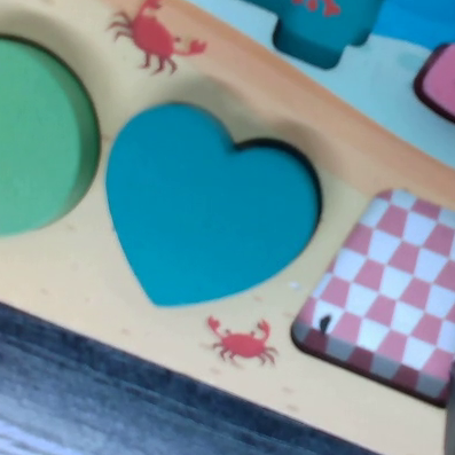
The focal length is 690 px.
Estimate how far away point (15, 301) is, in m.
0.103
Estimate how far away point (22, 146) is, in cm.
9.3
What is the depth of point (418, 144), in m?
0.095
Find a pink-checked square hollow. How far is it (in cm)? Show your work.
Position in the image: (406, 280)
Endpoints: (369, 376), (439, 206)
Apparent size = √((439 - 369)² + (376 - 206)²) = 184 px
Physical size ≈ 2.8 cm
Distance from the camera = focal length · physical size / apparent size = 690 · 2.8 / 184 = 10.5 cm
